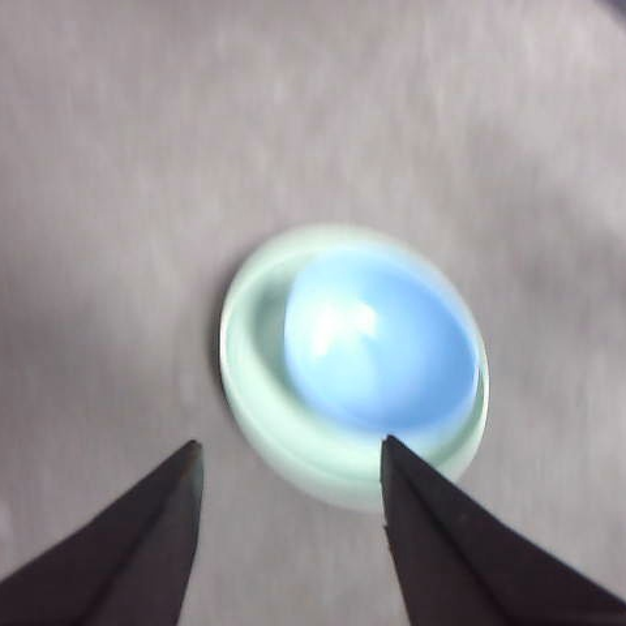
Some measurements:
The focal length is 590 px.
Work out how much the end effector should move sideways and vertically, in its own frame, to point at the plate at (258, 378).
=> 25 millimeters left and 110 millimeters down
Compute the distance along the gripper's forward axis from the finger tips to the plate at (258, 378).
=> 253 millimeters
